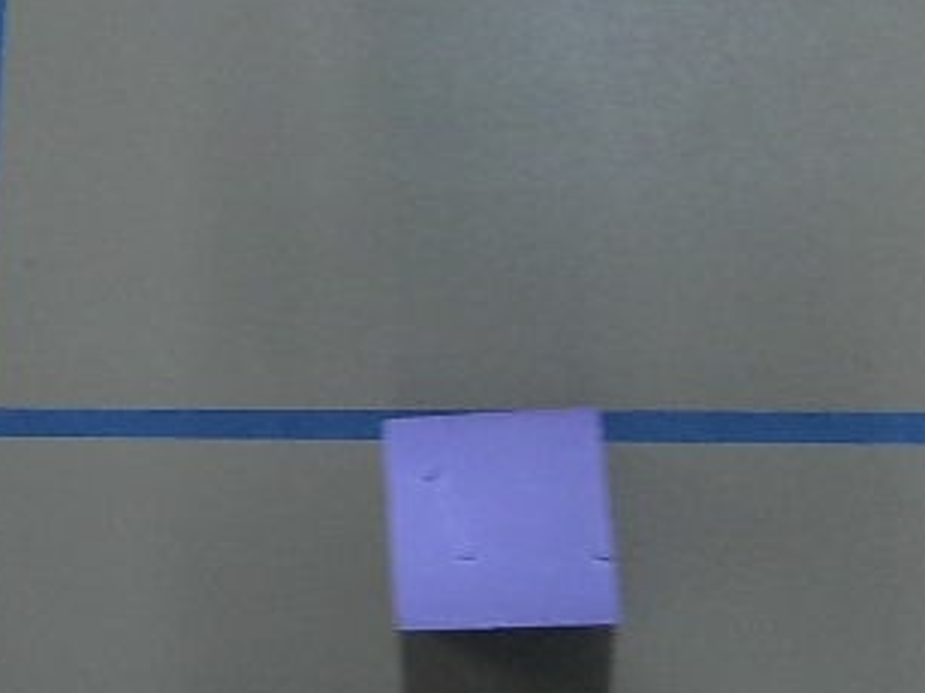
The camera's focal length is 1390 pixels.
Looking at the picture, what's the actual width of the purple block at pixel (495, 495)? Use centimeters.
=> Approximately 6.1 cm.
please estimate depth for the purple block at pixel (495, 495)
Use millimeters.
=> Approximately 389 mm.
